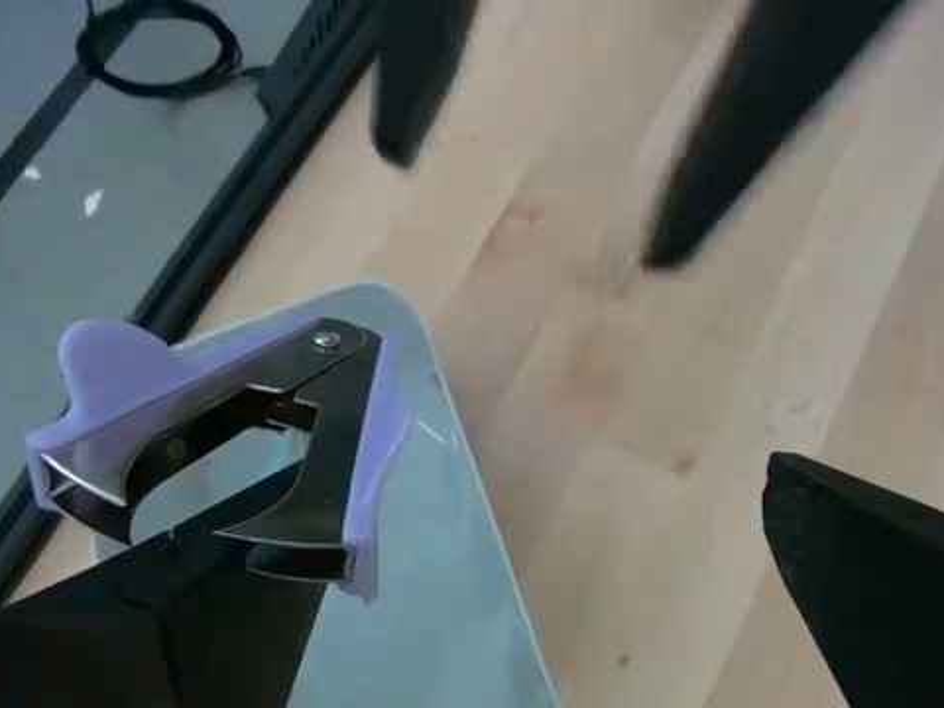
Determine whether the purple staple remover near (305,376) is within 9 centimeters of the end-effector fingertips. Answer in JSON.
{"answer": true}

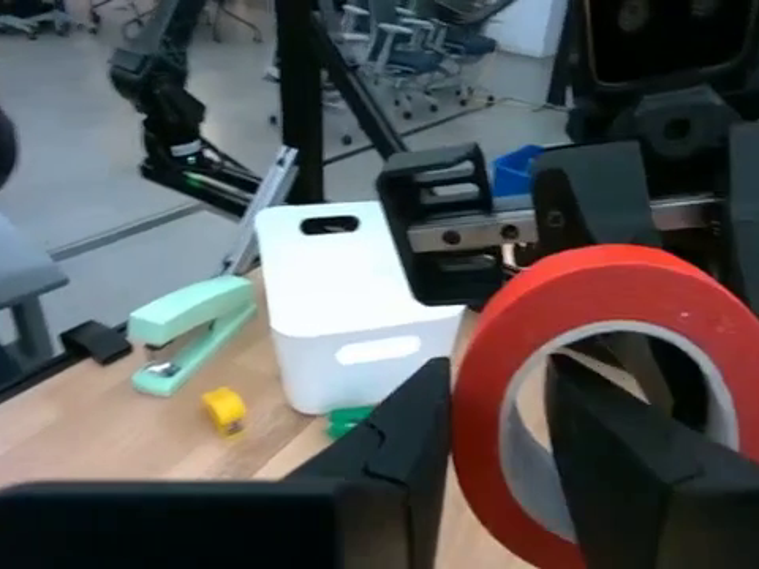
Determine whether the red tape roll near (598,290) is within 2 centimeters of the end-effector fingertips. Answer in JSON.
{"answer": false}

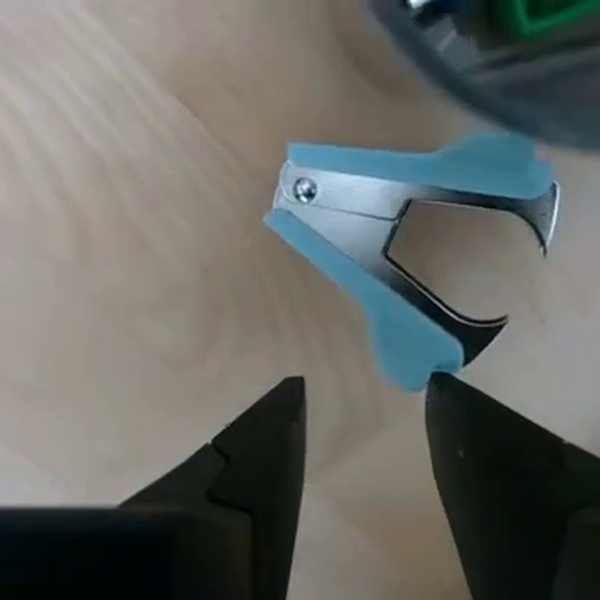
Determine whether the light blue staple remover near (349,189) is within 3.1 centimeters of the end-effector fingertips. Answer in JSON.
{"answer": false}

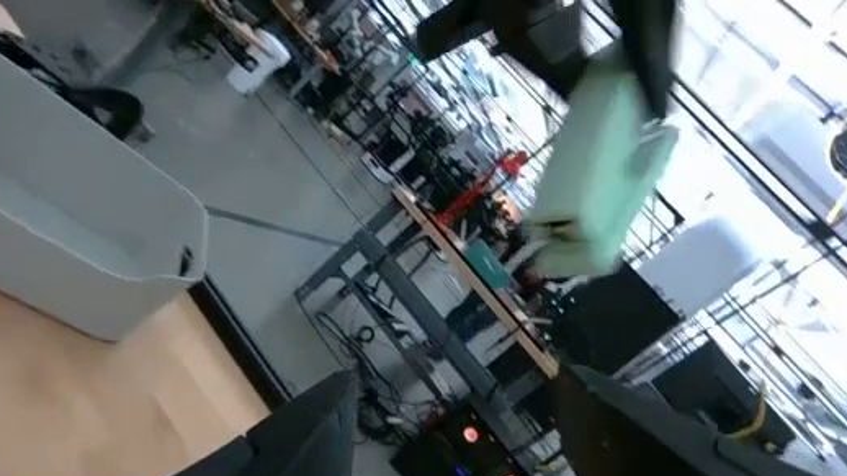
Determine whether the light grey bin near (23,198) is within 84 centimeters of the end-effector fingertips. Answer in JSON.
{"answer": true}

